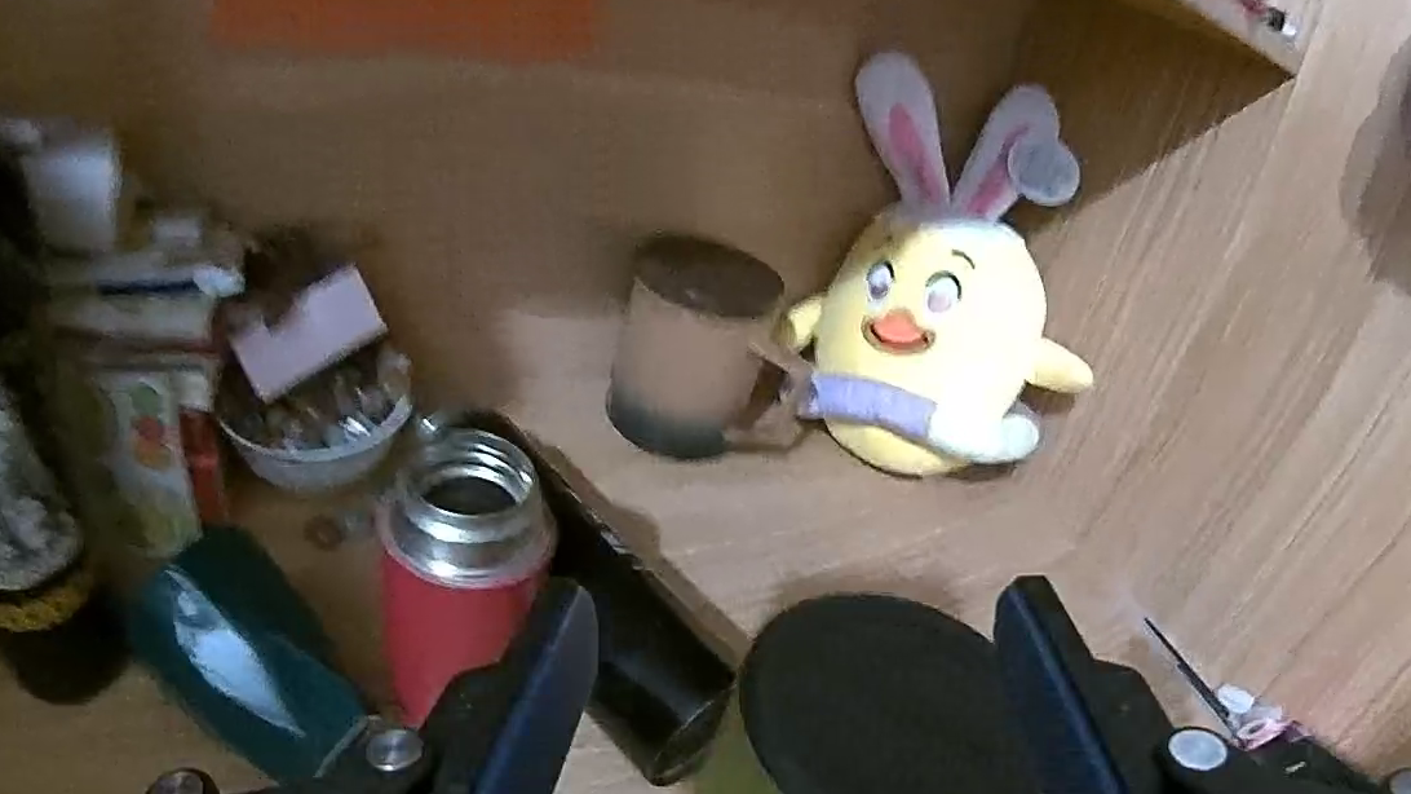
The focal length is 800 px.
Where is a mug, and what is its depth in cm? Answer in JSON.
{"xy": [702, 312], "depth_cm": 43.6}
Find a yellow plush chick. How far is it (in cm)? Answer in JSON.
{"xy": [930, 312], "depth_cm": 49.0}
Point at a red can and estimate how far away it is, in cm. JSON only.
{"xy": [464, 523], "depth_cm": 22.6}
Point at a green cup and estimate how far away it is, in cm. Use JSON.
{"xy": [866, 767], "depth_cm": 12.9}
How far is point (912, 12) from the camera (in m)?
0.486
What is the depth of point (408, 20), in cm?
33.0
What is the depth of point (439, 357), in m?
0.449
